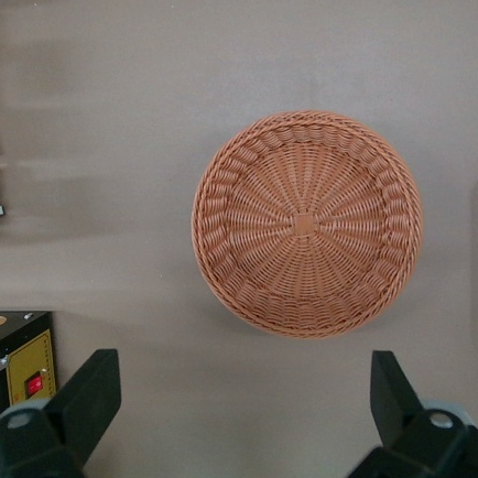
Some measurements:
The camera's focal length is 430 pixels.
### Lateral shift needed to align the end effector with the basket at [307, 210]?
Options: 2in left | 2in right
2in right

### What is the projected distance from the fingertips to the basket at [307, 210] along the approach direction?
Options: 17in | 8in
17in

